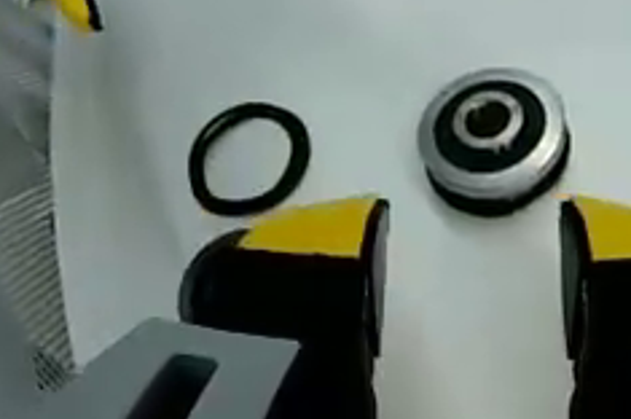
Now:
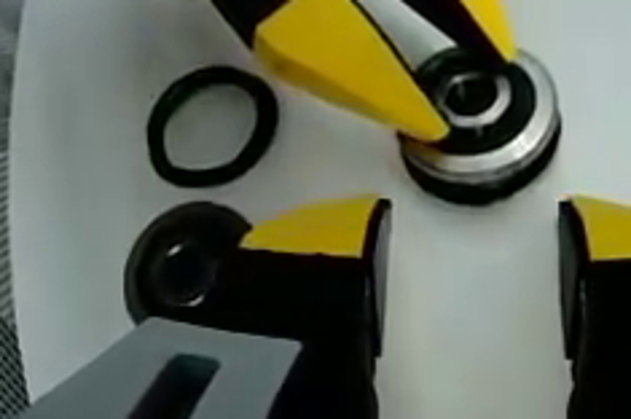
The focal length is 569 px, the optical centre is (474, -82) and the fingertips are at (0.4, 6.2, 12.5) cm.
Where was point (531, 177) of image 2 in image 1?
[544, 190]
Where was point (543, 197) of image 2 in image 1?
[553, 206]
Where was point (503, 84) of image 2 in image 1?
[515, 106]
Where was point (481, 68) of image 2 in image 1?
[494, 91]
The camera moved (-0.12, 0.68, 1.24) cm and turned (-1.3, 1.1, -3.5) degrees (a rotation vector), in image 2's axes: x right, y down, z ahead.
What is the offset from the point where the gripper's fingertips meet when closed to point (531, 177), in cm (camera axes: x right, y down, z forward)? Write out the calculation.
Match in image 1: (544, 190)
Lens distortion: too large to triangulate
Depth by eye ≈ 13.2 cm
Right of the camera ≈ 1.4 cm
Down from the camera ≈ 6.5 cm
Offset = (right, down, depth) − fingertips = (1.4, 6.5, 13.2) − (0.4, 6.2, 12.5) = (1.0, 0.3, 0.7) cm
If I closed now, would that point be between the fingertips? maybe
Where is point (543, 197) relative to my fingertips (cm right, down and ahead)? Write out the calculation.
Match in image 1: (553, 206)
Lens distortion: too large to triangulate
Depth by eye ≈ 13.1 cm
Right of the camera ≈ 1.7 cm
Down from the camera ≈ 7.1 cm
Offset = (right, down, depth) − fingertips = (1.7, 7.1, 13.1) − (0.4, 6.2, 12.5) = (1.3, 0.9, 0.6) cm
If I closed now, would that point be between the fingertips? maybe
